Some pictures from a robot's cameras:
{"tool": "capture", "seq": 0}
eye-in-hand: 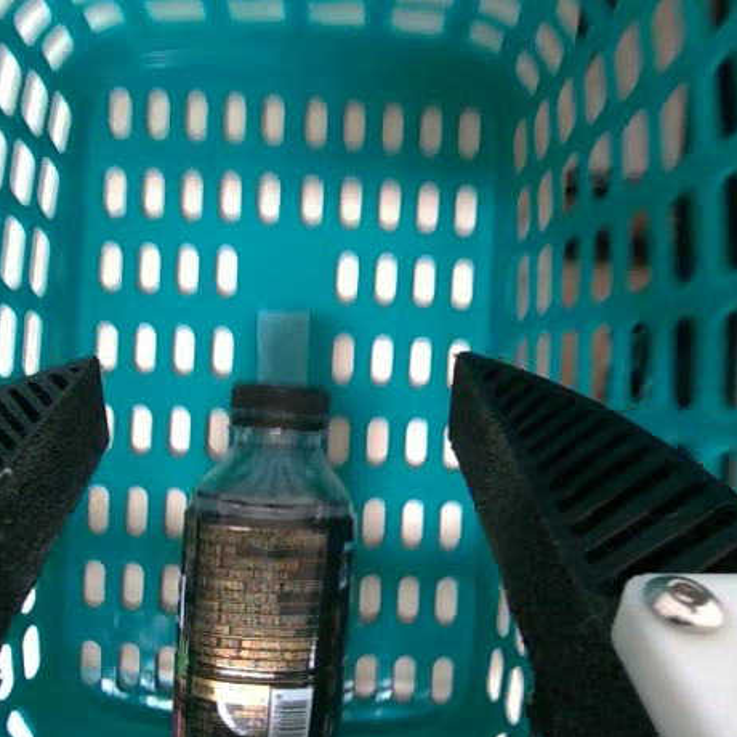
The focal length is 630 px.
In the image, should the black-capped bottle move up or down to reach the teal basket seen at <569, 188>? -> up
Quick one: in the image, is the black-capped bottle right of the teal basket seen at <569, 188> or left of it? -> left
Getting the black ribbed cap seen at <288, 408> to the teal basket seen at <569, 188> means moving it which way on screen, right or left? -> right
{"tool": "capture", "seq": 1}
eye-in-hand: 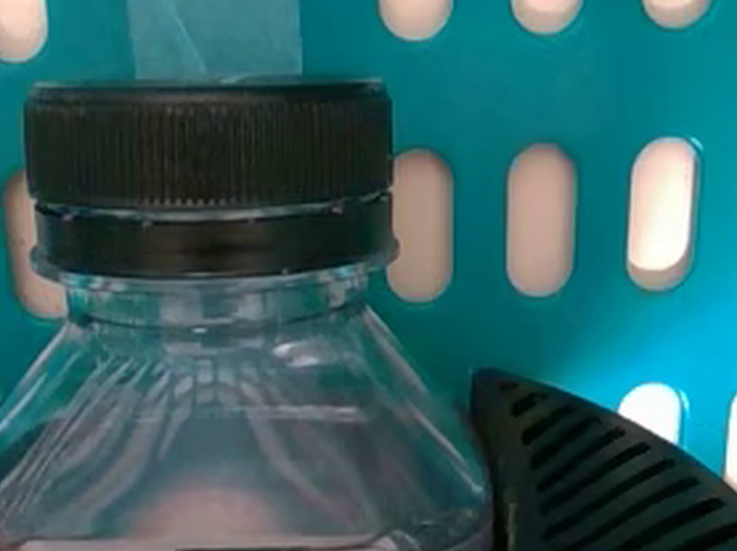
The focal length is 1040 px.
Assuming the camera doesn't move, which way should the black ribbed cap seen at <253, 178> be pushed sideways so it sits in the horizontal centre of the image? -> right
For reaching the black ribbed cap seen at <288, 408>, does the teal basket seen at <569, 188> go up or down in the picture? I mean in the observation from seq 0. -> down
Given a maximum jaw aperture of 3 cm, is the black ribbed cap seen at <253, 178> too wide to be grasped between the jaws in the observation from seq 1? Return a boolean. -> false
